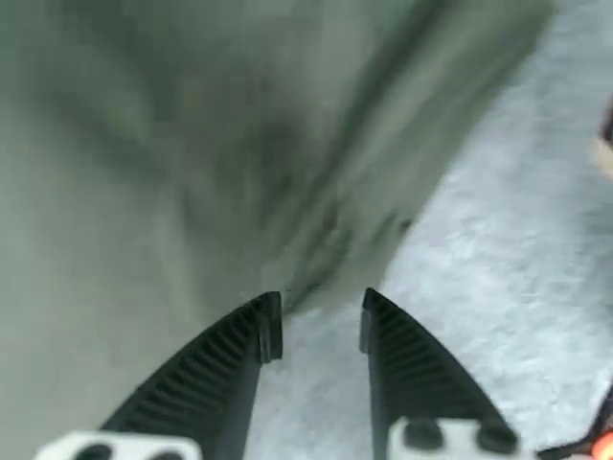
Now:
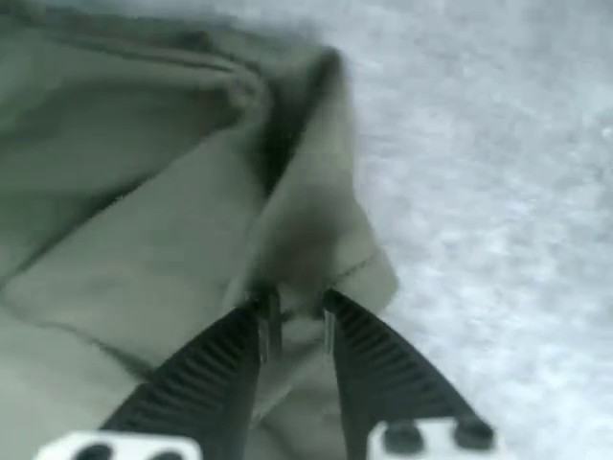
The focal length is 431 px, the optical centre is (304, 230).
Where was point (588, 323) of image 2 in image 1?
[500, 183]
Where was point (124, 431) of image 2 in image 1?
on the gripper
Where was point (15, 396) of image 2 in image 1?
out of view
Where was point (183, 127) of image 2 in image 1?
out of view
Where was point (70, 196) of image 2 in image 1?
out of view
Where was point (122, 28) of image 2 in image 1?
out of view
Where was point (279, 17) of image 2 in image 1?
out of view
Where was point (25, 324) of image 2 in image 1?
out of view
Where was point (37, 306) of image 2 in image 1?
out of view
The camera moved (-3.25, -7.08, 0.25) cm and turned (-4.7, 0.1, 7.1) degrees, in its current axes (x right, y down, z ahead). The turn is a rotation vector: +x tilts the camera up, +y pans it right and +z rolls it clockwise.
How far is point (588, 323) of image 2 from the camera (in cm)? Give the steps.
Same point in image 1: (500, 183)
Lens distortion: small
Without the rotation = (500, 183) rotated by (4.7, -0.1, -7.1) degrees = (492, 123)
Shift in y = 123 - 323 = -200 px
Pixels from centre = 123 - 230 = -107 px
Depth = (focal length * move down - pixels from centre * move ahead) / shift = (431 * (-7.08) - (-107) * 0.25) / (-200) = (-3051.48 - (-26.75)) / (-200) = -3024.73 / (-200) = 15.1 cm
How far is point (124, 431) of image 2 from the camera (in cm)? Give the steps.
Same point in image 1: it moves with the camera, so can't triangulate
Estimated depth ≈ 8.0 cm
